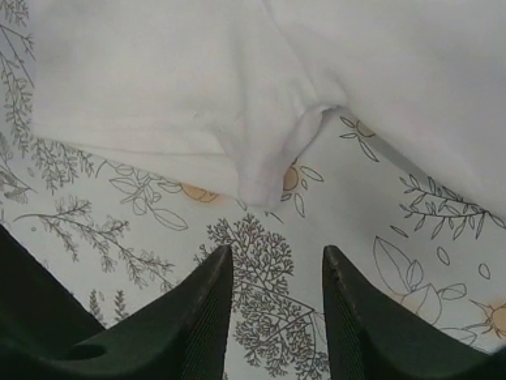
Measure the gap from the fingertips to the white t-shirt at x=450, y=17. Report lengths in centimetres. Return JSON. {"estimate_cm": 10.3}
